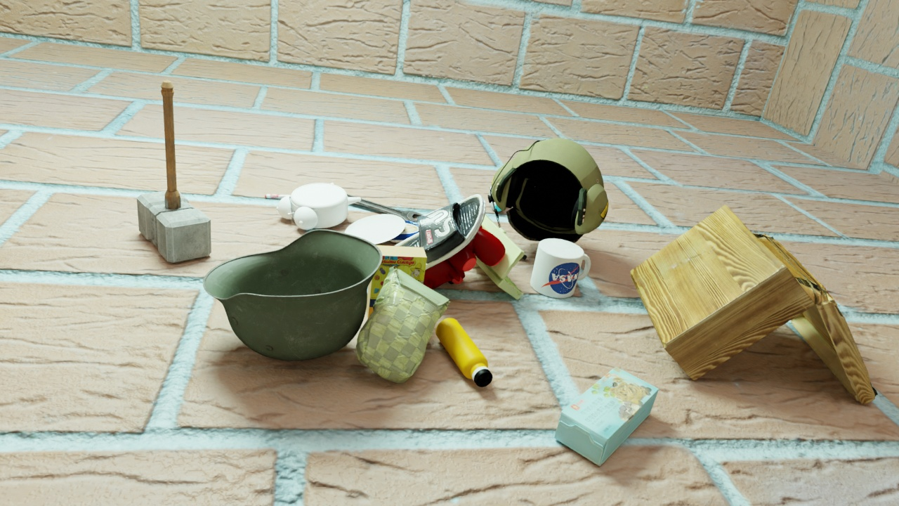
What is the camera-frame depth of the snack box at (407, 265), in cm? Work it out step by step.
Opposite edges: (421, 247), (369, 314)
True size across the line of sight ~ 14.5 cm
Size in the image = sqrt((421 - 369)**2 + (314 - 247)**2) = 85 px
Focal length ~ 640 px
Depth = focal length * true size / size in the image = 640 * 14.5 / 85 = 109.2 cm
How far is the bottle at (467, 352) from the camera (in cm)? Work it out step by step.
Opposite edges: (440, 321), (488, 385)
True size across the line of sight ~ 12.7 cm
Size in the image = sqrt((488 - 440)**2 + (385 - 321)**2) = 80 px
Depth = focal length * true size / size in the image = 640 * 12.7 / 80 = 101.6 cm
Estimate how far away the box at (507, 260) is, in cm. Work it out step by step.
Opposite edges: (486, 215), (518, 299)
True size across the line of sight ~ 18.0 cm
Size in the image = sqrt((518 - 486)**2 + (299 - 215)**2) = 90 px
Depth = focal length * true size / size in the image = 640 * 18.0 / 90 = 128.0 cm
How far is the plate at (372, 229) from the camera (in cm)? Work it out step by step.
Opposite edges: (345, 233), (403, 219)
True size across the line of sight ~ 12.9 cm
Size in the image = sqrt((403 - 345)**2 + (233 - 219)**2) = 60 px
Depth = focal length * true size / size in the image = 640 * 12.9 / 60 = 137.6 cm
